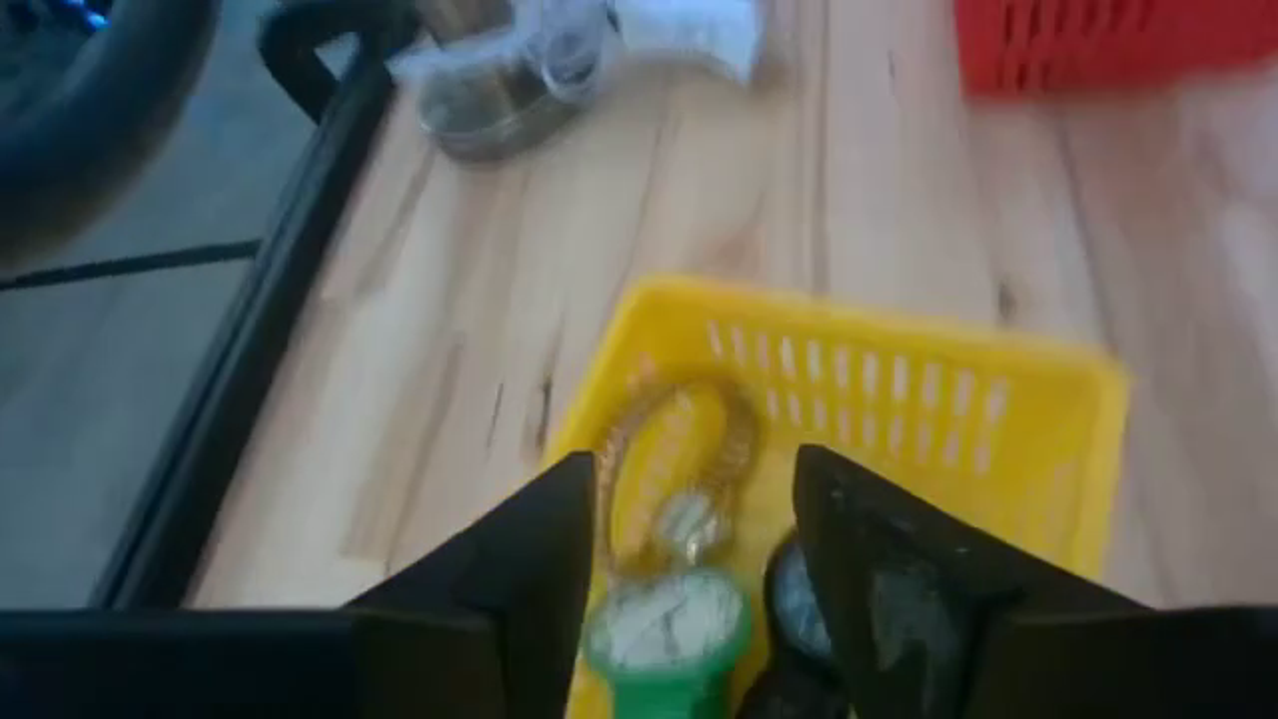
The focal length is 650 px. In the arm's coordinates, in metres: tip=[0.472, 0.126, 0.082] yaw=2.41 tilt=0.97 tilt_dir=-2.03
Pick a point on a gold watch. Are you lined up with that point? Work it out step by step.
Gold watch: at (679, 450)
Spot straight below the gripper: (785, 579)
Gap right in the image ≈ -0.026 m
Gap up in the image ≈ 0.041 m
Image right, in the arm's axes = (cos(yaw), sin(yaw)) = (cos(2.41), sin(2.41)) = (-0.744, 0.668)
Image up, in the arm's axes = (-sin(yaw), cos(yaw)) = (-0.668, -0.744)
Move = gap right * image right + gap up * image up = -0.026 * (-0.744, 0.668) + 0.041 * (-0.668, -0.744) = (-0.008, -0.048) m
Target = tip + move = (0.472, 0.126) + (-0.008, -0.048) = (0.464, 0.078) m
Length of the move = sqrt((-0.008)^2 + (-0.048)^2) = 0.049 m
Lined up (within 0.02 m)? 0.049 >= 0.02, so no
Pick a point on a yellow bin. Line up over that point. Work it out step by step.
Yellow bin: at (1039, 430)
Spot straight below the gripper: (785, 579)
Gap right in the image ≈ 0.064 m
Gap up in the image ≈ 0.023 m
Image right, in the arm's axes = (cos(yaw), sin(yaw)) = (cos(2.41), sin(2.41)) = (-0.744, 0.668)
Image up, in the arm's axes = (-sin(yaw), cos(yaw)) = (-0.668, -0.744)
Move = gap right * image right + gap up * image up = 0.064 * (-0.744, 0.668) + 0.023 * (-0.668, -0.744) = (-0.063, 0.026) m
Target = tip + move = (0.472, 0.126) + (-0.063, 0.026) = (0.409, 0.152) m
Length of the move = sqrt((-0.063)^2 + 0.026^2) = 0.068 m
Lined up before the move (within 0.02 m)? 0.068 >= 0.02, so no
